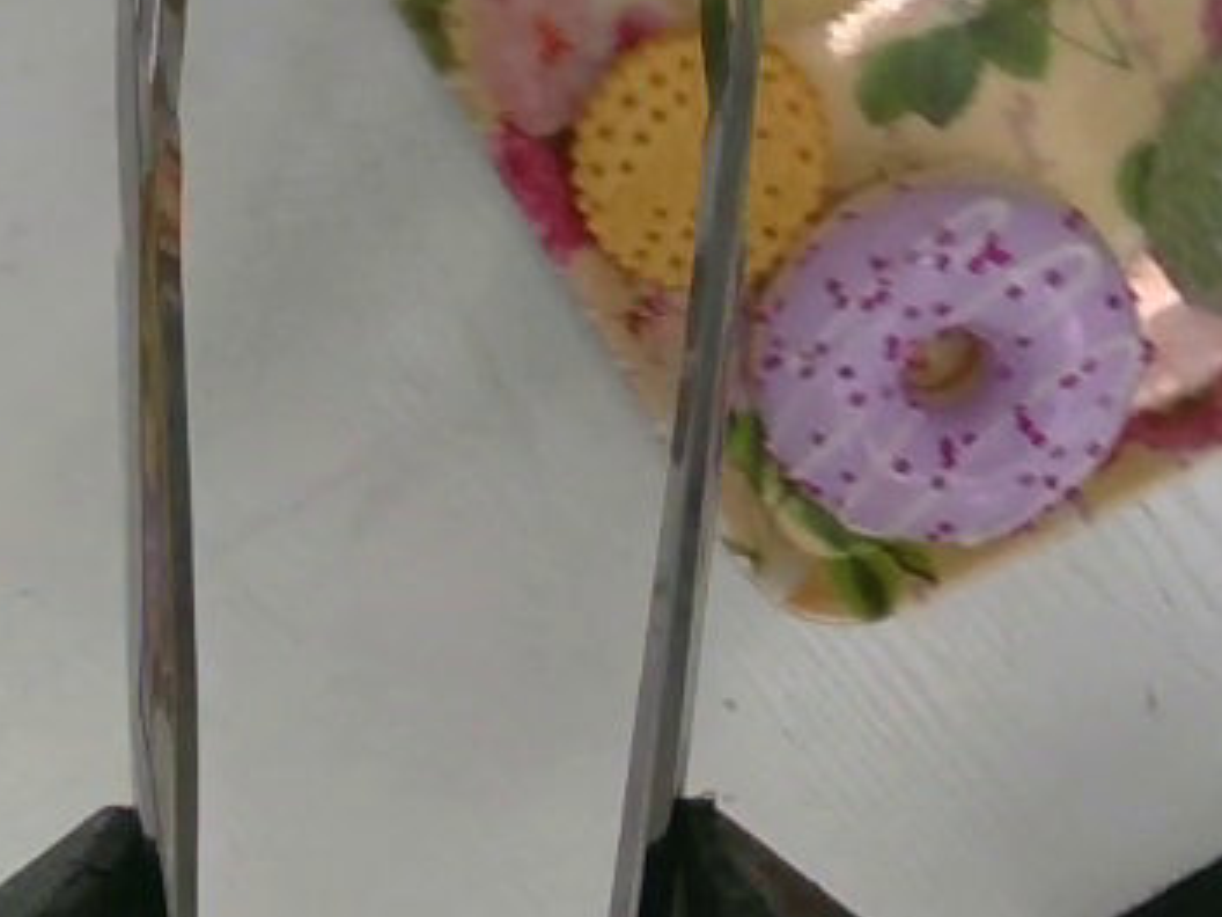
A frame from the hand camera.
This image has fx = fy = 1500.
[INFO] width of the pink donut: 0.066 meters
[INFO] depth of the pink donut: 0.258 meters
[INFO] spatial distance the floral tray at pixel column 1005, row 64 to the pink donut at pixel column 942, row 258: 0.046 meters
